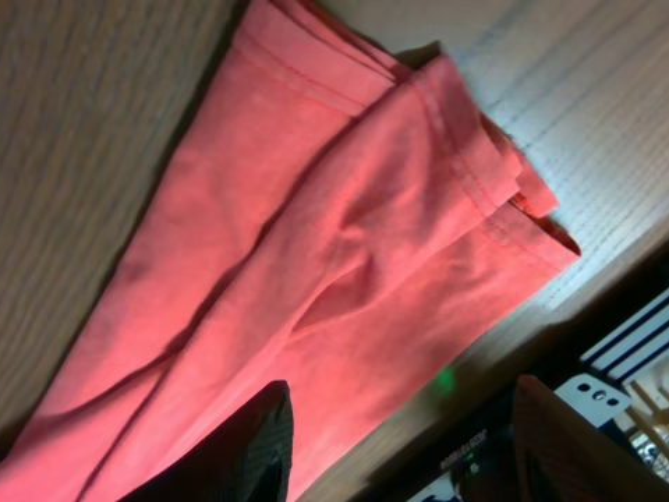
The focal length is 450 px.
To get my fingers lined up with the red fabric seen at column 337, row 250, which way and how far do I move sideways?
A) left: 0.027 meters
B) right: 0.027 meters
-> A) left: 0.027 meters
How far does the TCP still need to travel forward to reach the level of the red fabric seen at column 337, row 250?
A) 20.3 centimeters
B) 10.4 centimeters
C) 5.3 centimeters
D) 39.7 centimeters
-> B) 10.4 centimeters
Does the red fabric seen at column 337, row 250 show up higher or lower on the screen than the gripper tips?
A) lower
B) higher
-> B) higher
